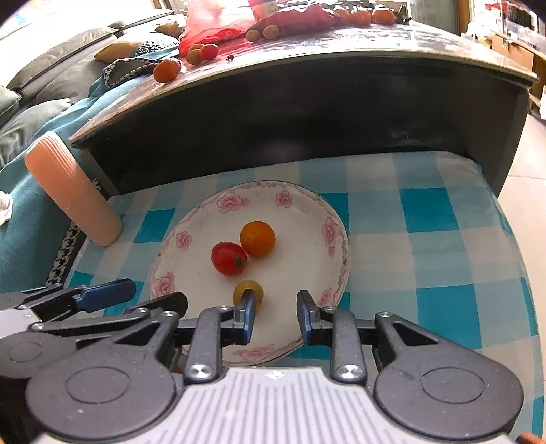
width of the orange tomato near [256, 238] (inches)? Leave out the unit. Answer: 1.2
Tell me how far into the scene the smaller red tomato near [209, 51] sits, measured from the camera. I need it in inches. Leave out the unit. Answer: 11.3
